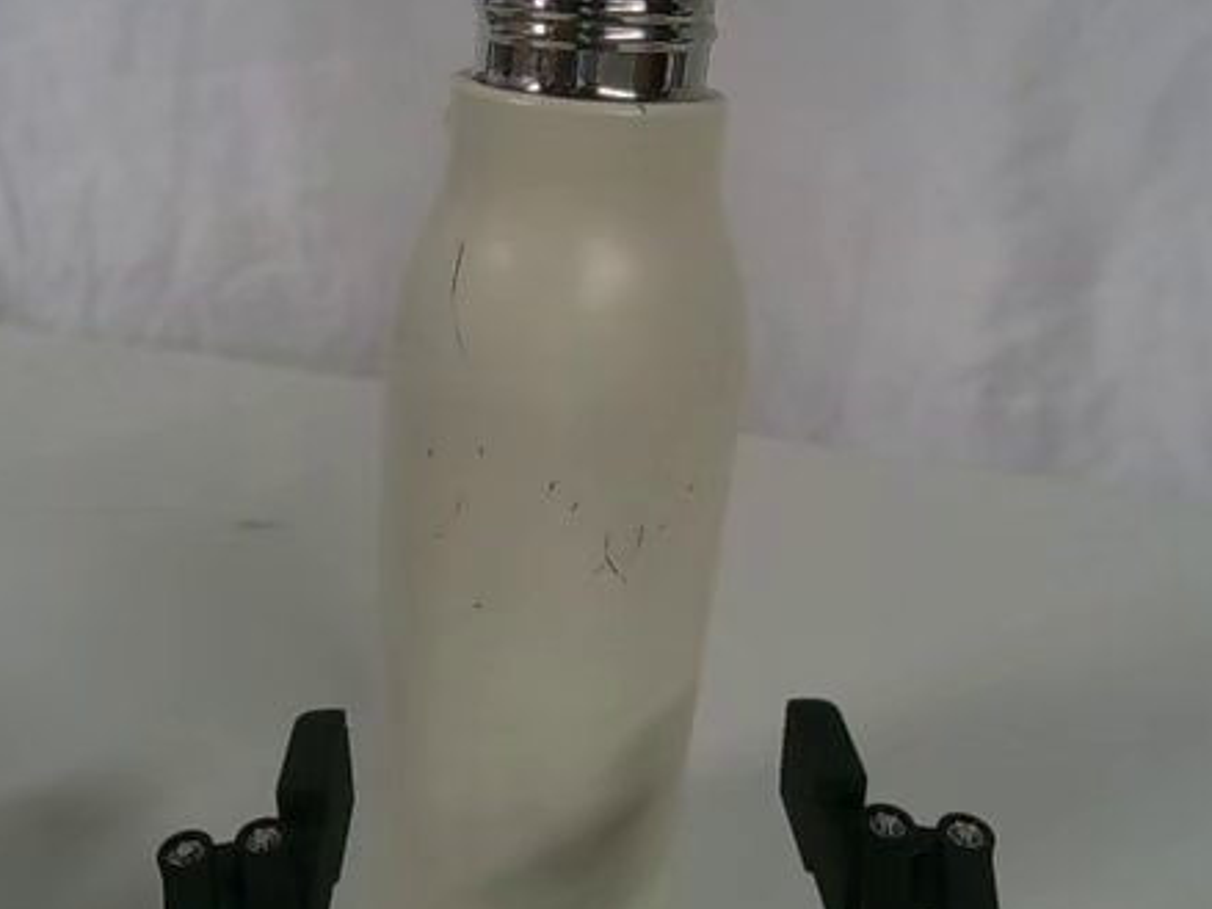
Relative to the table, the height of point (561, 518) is 14.1 cm.
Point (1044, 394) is 2.0 cm above the table.
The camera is 22.9 cm above the table.
